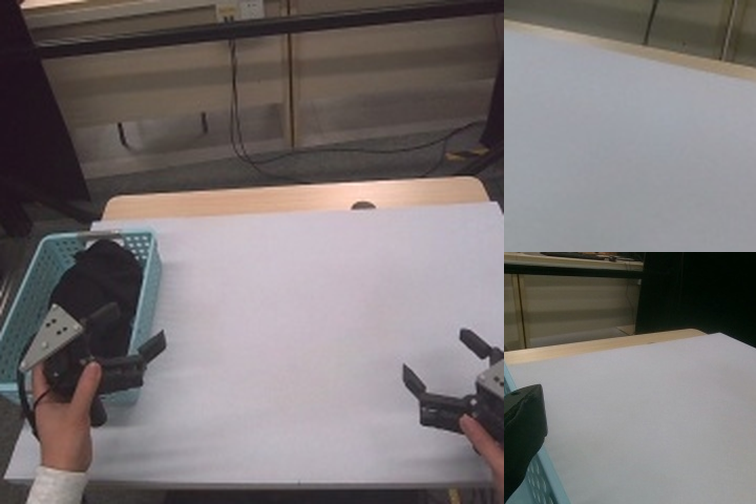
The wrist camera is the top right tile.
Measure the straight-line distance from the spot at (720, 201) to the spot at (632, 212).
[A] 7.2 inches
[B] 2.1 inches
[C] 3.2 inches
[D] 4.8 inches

B

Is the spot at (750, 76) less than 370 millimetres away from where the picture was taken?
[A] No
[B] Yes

A

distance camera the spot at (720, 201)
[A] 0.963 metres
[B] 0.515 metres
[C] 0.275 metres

C

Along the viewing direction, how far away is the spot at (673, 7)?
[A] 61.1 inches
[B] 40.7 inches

A

